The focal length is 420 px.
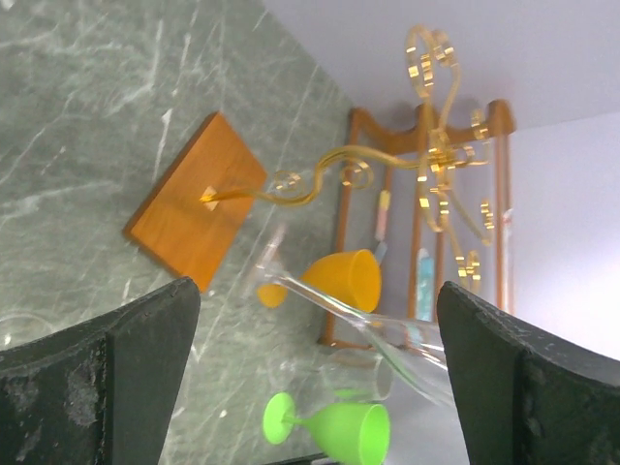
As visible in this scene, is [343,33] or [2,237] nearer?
[2,237]

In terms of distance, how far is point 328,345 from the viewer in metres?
0.730

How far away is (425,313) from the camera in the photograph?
2.421 feet

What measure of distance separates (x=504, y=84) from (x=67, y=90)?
0.729 meters

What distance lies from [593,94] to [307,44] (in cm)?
55.8

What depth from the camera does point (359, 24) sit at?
27.85 inches

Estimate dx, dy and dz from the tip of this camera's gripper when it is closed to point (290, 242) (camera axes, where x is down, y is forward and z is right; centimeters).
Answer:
(-0.1, 55.0, -3.4)

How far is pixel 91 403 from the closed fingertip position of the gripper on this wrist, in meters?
0.080

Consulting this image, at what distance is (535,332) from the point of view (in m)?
0.091

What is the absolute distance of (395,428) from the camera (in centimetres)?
89.3

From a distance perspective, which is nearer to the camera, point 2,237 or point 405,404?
point 2,237

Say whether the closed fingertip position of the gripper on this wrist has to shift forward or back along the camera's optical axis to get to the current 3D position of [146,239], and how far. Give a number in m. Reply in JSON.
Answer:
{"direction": "forward", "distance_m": 0.314}

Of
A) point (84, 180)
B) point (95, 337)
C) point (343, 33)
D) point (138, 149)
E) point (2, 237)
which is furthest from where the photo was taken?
point (343, 33)

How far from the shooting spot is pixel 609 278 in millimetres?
737

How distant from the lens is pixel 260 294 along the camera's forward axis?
628 millimetres

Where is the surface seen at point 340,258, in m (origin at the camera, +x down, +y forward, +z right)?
(0.034, 0.554, 0.041)

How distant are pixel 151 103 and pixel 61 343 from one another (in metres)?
0.474

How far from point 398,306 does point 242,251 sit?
41.8cm

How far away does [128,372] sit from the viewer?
100mm

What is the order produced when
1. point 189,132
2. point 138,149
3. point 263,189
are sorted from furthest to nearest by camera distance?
1. point 263,189
2. point 189,132
3. point 138,149

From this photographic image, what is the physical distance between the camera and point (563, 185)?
0.830m

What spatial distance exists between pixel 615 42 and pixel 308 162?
549 millimetres

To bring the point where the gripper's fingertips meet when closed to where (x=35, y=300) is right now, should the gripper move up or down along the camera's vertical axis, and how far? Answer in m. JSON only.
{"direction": "down", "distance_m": 0.044}

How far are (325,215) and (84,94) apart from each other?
17.66 inches

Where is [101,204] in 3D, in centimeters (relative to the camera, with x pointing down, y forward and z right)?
(-2.9, 44.6, -21.7)

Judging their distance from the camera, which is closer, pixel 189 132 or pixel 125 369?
pixel 125 369

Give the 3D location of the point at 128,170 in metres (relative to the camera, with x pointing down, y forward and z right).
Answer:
(-0.068, 0.475, -0.201)
